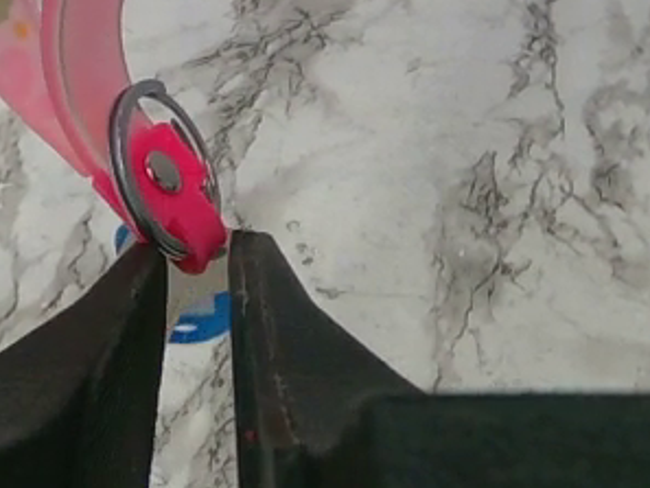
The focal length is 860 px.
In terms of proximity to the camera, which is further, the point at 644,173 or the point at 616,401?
the point at 644,173

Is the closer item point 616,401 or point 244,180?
point 616,401

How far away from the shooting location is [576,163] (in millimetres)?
394

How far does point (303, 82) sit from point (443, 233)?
0.363 feet

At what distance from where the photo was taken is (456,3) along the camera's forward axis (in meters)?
0.47

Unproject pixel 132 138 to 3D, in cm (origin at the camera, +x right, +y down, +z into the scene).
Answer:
(-3.0, -1.6, 12.9)

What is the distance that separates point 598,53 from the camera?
17.56 inches

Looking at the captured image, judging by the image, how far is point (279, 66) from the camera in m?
0.43

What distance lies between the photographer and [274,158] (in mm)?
384

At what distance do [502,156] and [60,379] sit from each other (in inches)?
13.11

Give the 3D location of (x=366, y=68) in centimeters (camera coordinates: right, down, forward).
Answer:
(2.0, -8.8, 42.8)

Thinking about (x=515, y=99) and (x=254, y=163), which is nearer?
(x=254, y=163)

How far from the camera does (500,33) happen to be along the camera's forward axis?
0.45 m

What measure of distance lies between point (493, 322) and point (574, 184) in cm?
8.7

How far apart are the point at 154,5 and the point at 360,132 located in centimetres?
14.5

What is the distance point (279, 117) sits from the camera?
15.81 inches

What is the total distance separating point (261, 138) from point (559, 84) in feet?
0.50

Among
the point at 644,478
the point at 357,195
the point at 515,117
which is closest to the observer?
the point at 644,478

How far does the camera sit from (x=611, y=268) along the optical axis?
35.7 centimetres

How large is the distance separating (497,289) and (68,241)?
0.17 meters

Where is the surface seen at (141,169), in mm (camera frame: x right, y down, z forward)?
(-29, -12, 131)

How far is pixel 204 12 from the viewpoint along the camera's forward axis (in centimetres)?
45.1

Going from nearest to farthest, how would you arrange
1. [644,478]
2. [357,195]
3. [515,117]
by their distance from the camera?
[644,478] → [357,195] → [515,117]
